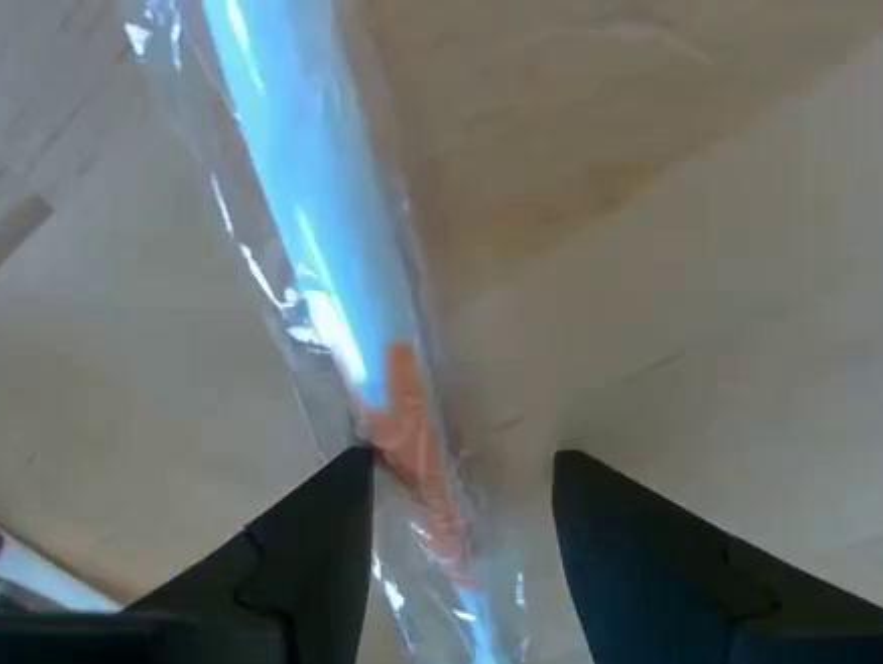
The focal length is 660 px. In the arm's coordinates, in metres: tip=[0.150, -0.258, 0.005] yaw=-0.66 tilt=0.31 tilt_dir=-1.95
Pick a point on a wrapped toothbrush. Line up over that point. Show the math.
Wrapped toothbrush: at (337, 334)
Going straight down, the gripper lands at: (456, 469)
Error right in the image ≈ -0.019 m
Error up in the image ≈ 0.027 m
Image right, in the arm's axes = (cos(yaw), sin(yaw)) = (cos(-0.66), sin(-0.66)) = (0.790, -0.613)
Image up, in the arm's axes = (-sin(yaw), cos(yaw)) = (0.613, 0.790)
Move = error right · image right + error up · image up = -0.019 · (0.790, -0.613) + 0.027 · (0.613, 0.790) = (0.002, 0.033) m
Goal = tip + move = (0.150, -0.258) + (0.002, 0.033) = (0.152, -0.225) m
Distance to move = √(0.002² + 0.033²) = 0.033 m
Lined up already (within 0.02 m)? 0.033 ≥ 0.02, so no
